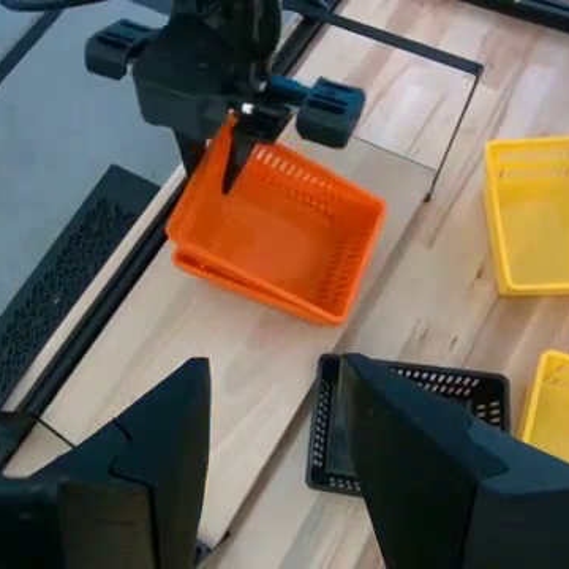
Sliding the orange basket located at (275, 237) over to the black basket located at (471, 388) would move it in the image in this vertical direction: down.
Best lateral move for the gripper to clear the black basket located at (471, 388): left.
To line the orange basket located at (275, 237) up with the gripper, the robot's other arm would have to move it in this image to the left.
